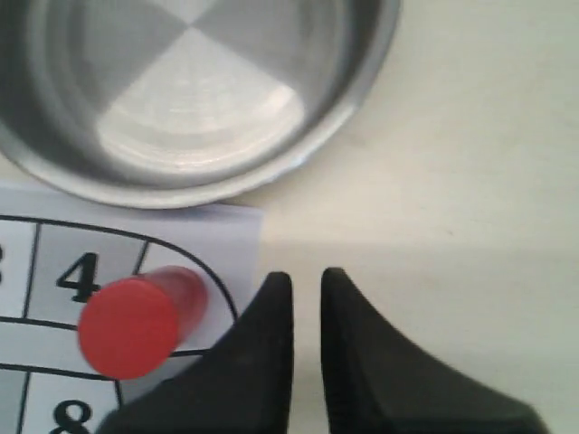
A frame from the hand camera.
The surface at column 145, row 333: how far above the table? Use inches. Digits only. 2.2
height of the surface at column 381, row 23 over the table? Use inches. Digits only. 1.7
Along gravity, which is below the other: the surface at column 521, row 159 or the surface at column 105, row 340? surface at column 521, row 159
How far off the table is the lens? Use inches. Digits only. 8.3
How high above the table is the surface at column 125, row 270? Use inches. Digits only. 0.0
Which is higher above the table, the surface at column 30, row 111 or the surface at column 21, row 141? surface at column 21, row 141
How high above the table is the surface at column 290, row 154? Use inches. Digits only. 1.7
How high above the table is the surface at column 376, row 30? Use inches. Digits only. 1.7
